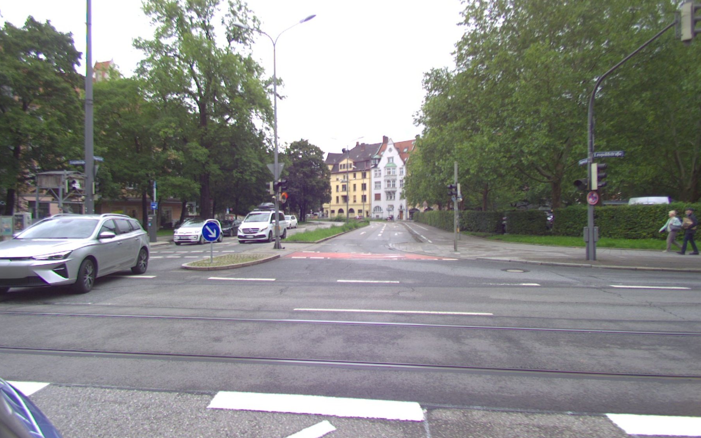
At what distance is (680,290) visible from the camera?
25.1ft

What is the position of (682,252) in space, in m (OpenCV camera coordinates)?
(12.02, 1.18, 14.66)

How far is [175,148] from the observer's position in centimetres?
3497

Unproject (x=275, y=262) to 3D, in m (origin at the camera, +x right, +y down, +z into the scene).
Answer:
(-2.39, 1.36, 12.39)

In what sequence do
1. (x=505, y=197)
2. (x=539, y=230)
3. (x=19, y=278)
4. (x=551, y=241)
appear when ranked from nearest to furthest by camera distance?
(x=19, y=278)
(x=551, y=241)
(x=539, y=230)
(x=505, y=197)

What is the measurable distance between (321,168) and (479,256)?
65679mm

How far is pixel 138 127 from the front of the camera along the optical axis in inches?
1296

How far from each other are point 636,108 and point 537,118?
9869mm

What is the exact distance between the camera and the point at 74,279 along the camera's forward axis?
743 cm

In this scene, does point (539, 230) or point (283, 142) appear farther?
point (283, 142)

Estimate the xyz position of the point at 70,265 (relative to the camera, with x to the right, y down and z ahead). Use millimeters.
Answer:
(-5363, 866, 7281)

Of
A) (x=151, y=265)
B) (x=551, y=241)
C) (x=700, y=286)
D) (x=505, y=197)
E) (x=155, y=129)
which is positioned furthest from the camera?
(x=505, y=197)

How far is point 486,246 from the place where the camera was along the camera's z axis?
17.8m

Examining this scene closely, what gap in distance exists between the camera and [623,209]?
20580mm

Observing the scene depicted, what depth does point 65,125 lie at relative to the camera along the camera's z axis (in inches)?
1081

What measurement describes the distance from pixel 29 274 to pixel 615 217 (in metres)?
24.2

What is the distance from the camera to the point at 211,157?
4227 cm

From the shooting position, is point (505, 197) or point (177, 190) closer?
point (177, 190)

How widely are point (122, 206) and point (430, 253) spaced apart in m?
51.6

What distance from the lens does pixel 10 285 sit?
7441 millimetres

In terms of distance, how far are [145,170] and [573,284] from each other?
113ft

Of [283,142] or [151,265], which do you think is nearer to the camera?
[151,265]

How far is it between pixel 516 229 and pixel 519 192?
50886 millimetres
